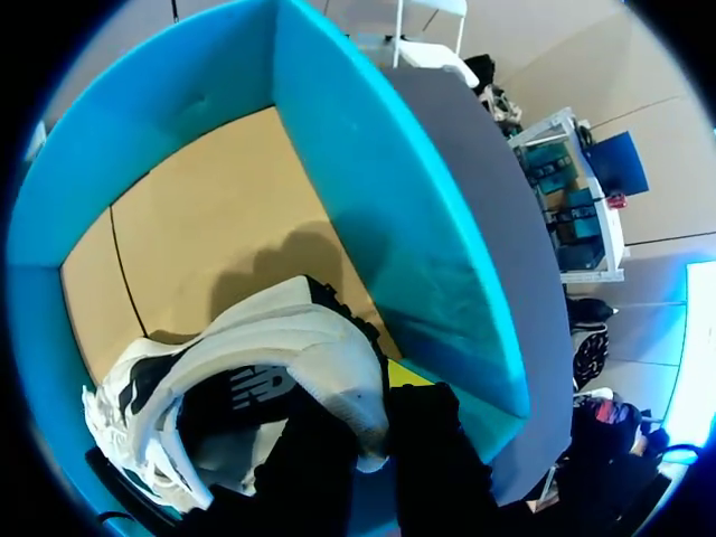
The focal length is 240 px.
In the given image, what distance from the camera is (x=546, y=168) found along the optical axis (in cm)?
84.2

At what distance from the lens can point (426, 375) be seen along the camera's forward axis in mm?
170

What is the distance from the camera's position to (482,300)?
0.259 ft

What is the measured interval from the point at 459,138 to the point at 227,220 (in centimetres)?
28.6

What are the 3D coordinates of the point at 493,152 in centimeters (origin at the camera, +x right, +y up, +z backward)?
(17.5, 17.9, -28.0)

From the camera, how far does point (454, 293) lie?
0.094 m

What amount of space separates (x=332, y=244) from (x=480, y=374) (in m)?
0.149

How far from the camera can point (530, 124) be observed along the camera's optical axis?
1291 millimetres

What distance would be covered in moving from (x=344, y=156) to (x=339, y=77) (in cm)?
4.5

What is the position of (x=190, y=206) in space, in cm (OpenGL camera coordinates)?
(-16.1, 6.0, -15.4)

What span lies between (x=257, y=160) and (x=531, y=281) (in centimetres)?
36.7

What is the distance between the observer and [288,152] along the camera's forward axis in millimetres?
184

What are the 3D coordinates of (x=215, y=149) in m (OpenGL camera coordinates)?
(-0.148, 0.117, -0.160)

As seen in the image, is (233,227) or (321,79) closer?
(321,79)

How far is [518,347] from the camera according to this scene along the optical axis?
0.262 ft

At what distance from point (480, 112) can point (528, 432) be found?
1.841 ft

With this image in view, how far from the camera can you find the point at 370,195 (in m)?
0.114

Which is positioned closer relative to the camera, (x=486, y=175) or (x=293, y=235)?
(x=293, y=235)

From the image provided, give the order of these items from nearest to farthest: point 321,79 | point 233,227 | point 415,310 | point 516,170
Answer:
point 321,79
point 415,310
point 233,227
point 516,170

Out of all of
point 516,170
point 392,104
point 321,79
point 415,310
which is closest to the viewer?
point 392,104

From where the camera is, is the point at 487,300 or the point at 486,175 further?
the point at 486,175

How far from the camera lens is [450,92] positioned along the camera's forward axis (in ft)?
0.870

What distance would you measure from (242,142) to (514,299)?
358 millimetres
